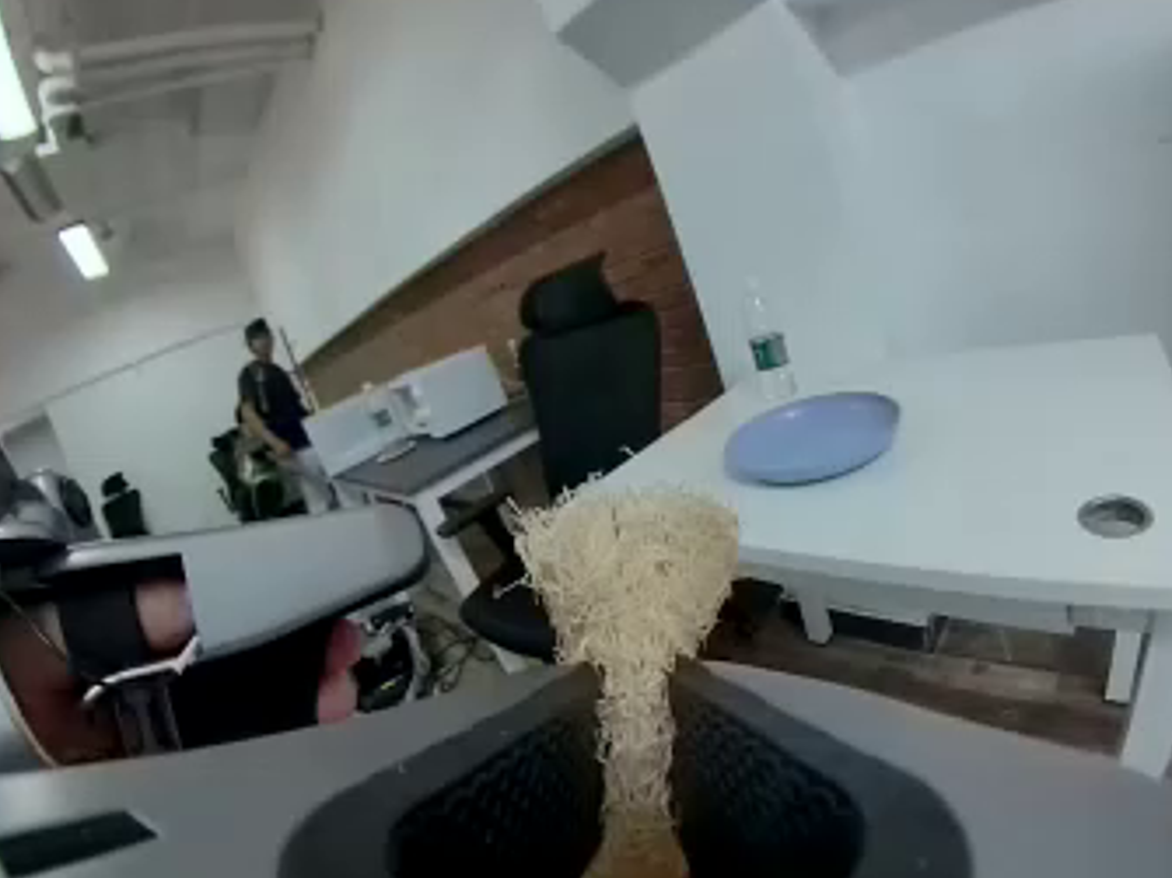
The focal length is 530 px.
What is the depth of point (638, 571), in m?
0.097
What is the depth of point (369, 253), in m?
2.409
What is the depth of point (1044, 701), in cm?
72.1
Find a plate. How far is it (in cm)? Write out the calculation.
Location: (823, 435)
Endpoints: (727, 454), (896, 426)
Size in pixels = sqrt((896 - 727)^2 + (454 - 426)^2) = 171 px
Physical size: about 23.0 cm
Distance = focal length * physical size / size in pixels = 530 * 23.0 / 171 = 71.3 cm
